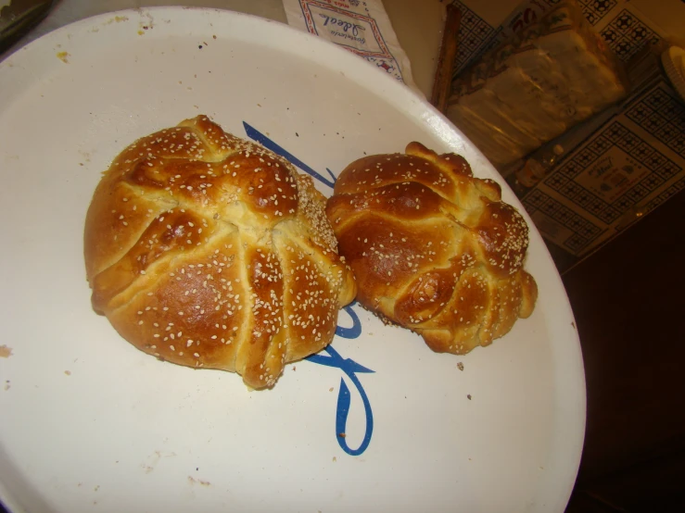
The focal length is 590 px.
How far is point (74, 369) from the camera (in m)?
0.27
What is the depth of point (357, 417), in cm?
32.6
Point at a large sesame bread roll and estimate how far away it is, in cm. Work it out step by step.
Position in the image: (214, 255)
Endpoints: (107, 171), (329, 342)
Apparent size = √((329 − 107)² + (342 − 171)²) = 280 px
Real size ≈ 13.0 cm
Distance from the camera = focal length × real size / apparent size = 590 × 13.0 / 280 = 27.4 cm
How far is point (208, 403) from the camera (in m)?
0.29
